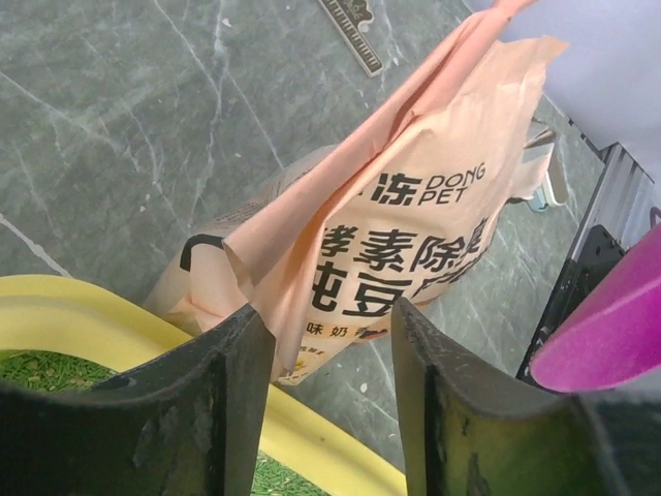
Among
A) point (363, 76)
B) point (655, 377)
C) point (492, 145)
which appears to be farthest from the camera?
point (655, 377)

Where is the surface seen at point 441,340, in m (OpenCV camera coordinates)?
(0.026, 0.021, 0.101)

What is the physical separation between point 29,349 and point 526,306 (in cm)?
46.0

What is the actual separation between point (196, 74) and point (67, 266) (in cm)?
19.7

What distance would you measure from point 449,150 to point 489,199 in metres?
0.050

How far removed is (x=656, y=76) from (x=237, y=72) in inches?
22.38

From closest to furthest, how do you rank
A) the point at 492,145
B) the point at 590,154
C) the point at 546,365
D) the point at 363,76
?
the point at 492,145
the point at 546,365
the point at 363,76
the point at 590,154

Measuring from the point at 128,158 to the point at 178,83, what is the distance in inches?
3.37

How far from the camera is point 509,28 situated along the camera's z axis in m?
0.657

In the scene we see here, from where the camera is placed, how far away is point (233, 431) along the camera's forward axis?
98 millimetres

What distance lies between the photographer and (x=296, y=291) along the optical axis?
0.134 meters

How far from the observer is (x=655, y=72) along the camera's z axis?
587mm

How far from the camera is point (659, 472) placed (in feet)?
0.095

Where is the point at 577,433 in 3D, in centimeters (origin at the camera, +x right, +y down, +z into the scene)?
(2.0, 1.5, 3.5)

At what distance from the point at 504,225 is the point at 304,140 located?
254 millimetres

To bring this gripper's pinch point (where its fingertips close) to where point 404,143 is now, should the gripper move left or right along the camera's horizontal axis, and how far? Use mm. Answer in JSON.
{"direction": "right", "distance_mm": 20}

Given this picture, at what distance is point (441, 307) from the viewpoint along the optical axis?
43.5 cm

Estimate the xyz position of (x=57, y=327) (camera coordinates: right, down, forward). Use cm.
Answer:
(-10.1, 2.9, 16.9)

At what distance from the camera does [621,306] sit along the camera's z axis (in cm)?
18.6

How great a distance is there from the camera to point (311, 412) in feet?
0.867

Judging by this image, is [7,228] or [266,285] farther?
[7,228]

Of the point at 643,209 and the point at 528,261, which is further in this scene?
the point at 643,209

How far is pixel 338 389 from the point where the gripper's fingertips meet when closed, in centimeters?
23.7

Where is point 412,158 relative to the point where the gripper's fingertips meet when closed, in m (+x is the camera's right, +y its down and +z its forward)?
(0.024, -0.045, -0.016)

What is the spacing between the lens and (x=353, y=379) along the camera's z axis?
373 millimetres

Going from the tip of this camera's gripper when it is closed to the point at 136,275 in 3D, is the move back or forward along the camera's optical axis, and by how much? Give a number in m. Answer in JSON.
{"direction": "forward", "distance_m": 0.179}
